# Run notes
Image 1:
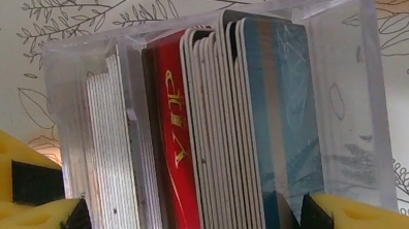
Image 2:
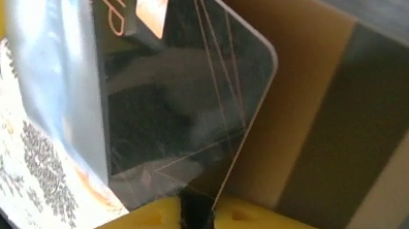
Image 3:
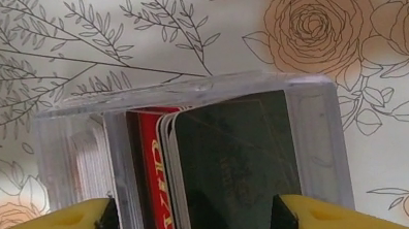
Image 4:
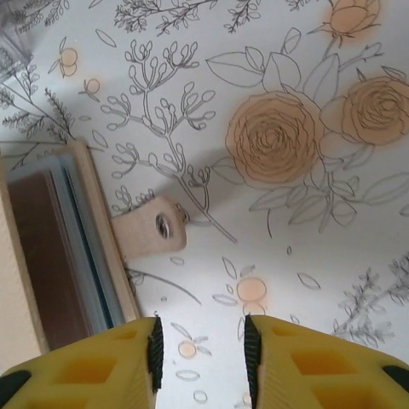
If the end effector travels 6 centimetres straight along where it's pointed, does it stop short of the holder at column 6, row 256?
No
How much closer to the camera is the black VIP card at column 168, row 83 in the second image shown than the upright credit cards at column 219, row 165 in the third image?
2.5 centimetres
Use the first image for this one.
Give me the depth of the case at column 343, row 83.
14.1 centimetres
